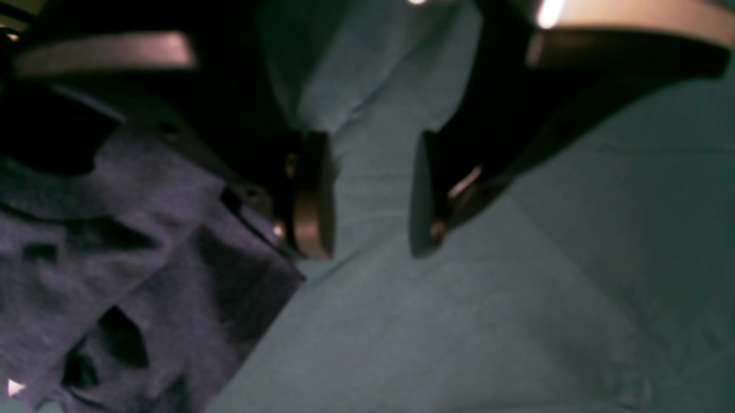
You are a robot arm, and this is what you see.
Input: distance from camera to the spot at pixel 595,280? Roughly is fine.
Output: 19 centimetres.
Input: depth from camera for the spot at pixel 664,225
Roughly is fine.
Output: 19 centimetres.
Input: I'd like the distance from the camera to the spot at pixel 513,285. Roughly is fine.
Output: 19 centimetres.
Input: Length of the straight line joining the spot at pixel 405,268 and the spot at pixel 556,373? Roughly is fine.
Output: 12 centimetres.
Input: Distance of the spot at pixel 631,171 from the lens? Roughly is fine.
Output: 19 centimetres.
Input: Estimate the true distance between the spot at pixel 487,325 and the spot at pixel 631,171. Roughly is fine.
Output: 13 centimetres.
